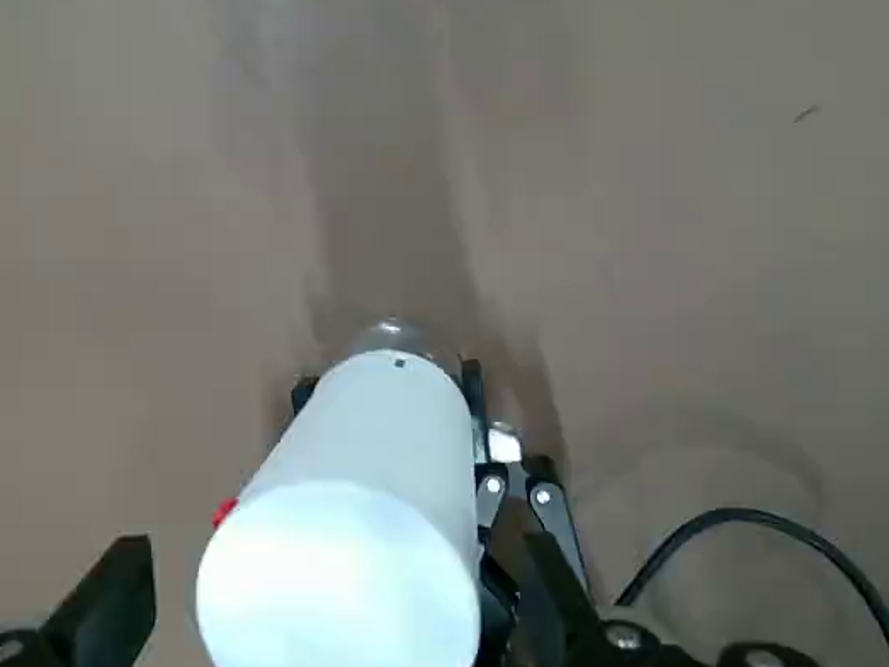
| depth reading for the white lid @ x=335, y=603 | 12 centimeters |
